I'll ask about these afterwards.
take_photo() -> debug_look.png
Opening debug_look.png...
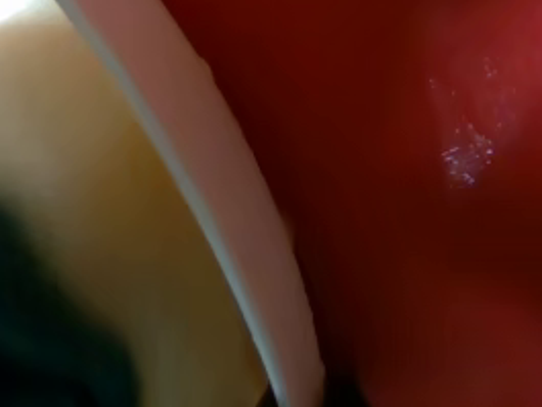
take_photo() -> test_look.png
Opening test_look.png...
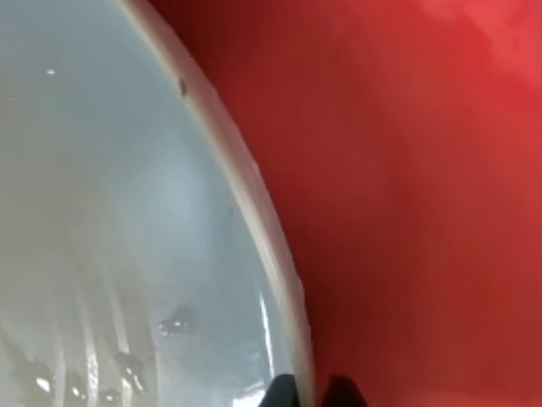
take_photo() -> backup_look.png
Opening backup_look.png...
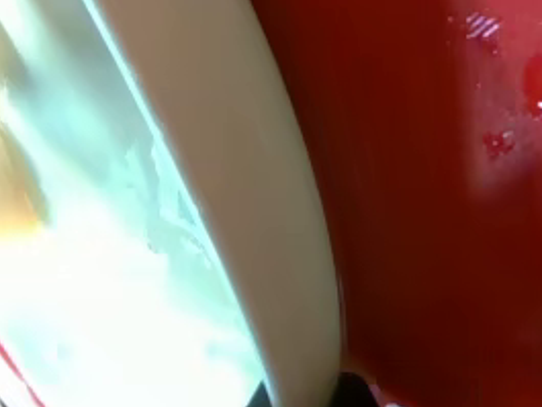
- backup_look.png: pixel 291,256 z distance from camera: 75mm
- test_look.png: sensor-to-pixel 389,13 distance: 89mm
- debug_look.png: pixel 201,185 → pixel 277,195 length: 12mm
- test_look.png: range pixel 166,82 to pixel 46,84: 21mm
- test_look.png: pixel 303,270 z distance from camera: 106mm
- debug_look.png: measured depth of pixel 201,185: 70mm
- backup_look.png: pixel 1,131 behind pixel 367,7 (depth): 90mm
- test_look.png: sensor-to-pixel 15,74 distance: 104mm
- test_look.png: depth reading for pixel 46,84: 103mm
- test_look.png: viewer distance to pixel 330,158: 99mm
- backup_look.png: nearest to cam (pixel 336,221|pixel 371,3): Pixel 371,3
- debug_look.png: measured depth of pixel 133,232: 84mm
